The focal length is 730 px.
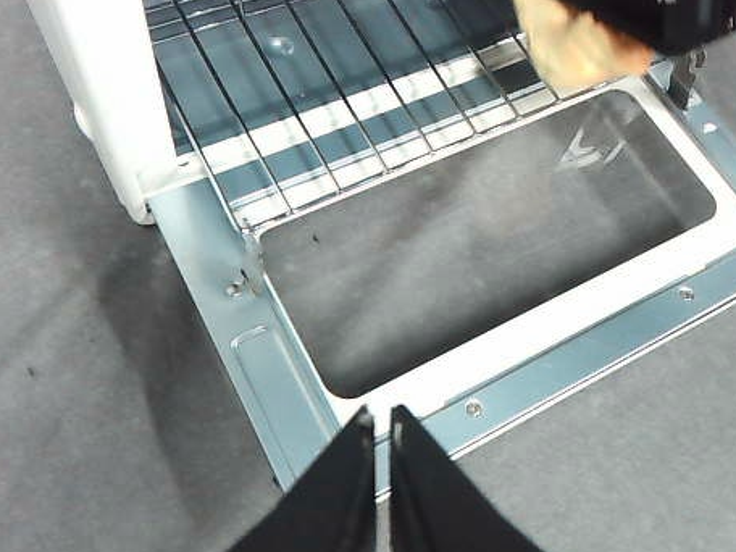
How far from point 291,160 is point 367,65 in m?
0.09

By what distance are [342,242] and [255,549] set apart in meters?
0.31

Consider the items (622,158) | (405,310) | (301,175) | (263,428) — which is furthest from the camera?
(622,158)

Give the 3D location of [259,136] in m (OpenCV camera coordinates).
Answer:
(-0.052, -0.066, 0.346)

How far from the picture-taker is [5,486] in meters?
0.32

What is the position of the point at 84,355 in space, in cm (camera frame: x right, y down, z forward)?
(-13.0, 3.7, 34.2)

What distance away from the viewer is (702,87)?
45.7cm

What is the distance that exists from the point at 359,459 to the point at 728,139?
1.291 feet

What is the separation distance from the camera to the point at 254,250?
0.33 meters

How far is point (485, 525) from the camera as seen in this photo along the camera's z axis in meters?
0.08

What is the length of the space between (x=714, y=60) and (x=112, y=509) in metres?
0.44

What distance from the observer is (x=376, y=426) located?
0.11 metres

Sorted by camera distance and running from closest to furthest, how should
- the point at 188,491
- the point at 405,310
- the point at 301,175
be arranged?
the point at 188,491
the point at 301,175
the point at 405,310

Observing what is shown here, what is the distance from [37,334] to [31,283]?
0.03 m

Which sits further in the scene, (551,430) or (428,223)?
(428,223)

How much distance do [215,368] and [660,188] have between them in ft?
0.89

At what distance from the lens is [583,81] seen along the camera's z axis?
1.053 feet

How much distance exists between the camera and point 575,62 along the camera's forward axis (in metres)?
0.31

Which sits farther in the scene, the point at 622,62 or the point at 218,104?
the point at 218,104

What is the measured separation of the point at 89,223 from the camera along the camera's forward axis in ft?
1.21

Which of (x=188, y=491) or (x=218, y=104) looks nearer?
(x=188, y=491)

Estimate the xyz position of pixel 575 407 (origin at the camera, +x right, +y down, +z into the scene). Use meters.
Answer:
(0.102, 0.064, 0.360)

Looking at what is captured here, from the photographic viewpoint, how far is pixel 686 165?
1.400ft
